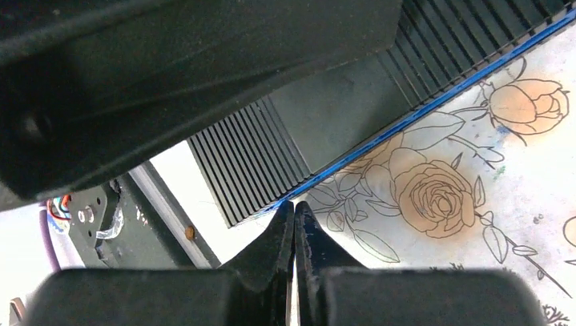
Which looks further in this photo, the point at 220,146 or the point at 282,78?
the point at 220,146

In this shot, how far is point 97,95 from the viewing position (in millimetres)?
61

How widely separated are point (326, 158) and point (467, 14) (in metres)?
0.055

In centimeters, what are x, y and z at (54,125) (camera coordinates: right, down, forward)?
(-4.1, -0.7, 6.2)

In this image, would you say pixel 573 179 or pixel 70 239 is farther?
pixel 70 239

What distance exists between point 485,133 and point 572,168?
0.078 ft

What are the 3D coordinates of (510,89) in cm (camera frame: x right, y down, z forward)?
(6.5, -2.1, 9.8)

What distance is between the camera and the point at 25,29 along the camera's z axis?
0.047 m

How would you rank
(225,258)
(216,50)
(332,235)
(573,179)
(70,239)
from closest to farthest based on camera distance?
(216,50)
(573,179)
(332,235)
(225,258)
(70,239)

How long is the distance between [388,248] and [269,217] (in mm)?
60

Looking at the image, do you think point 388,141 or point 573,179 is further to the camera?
point 388,141

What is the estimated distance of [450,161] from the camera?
0.111 metres

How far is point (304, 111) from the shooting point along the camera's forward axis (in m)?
0.113

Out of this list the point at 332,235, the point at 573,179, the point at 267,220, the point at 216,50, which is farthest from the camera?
the point at 267,220

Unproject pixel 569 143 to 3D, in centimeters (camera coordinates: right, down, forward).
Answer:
(7.7, -0.5, 9.1)

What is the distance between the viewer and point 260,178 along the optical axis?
0.432 feet

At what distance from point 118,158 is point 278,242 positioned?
0.166ft

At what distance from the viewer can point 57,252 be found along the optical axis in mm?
364

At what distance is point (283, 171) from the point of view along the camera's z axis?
0.124 m

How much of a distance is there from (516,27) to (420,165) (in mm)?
54

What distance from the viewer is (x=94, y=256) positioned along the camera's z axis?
0.982ft

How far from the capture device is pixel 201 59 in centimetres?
6.3

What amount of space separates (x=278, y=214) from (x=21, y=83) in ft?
0.278
